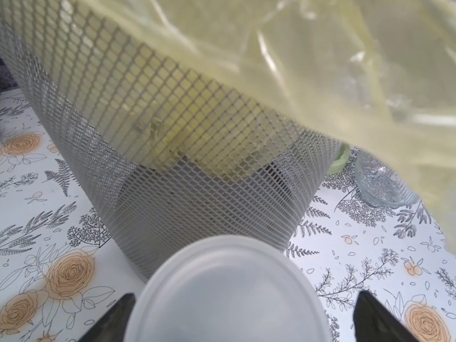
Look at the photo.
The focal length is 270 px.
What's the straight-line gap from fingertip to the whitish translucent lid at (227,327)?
About 18 mm.

